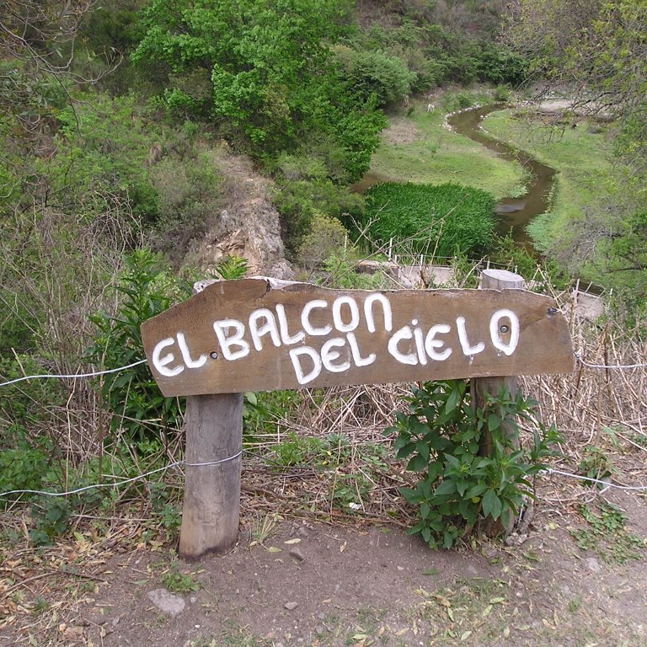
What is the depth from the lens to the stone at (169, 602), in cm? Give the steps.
Opposite edges: (147, 593), (183, 610)
Real span across the line of sight ≈ 15.0 cm
Span in pixels = √((183 - 147)² + (610 - 593)²) = 40 px
Focal length ≈ 660 px
Depth = focal length · real span / span in pixels = 660 · 15.0 / 40 = 247.5 cm
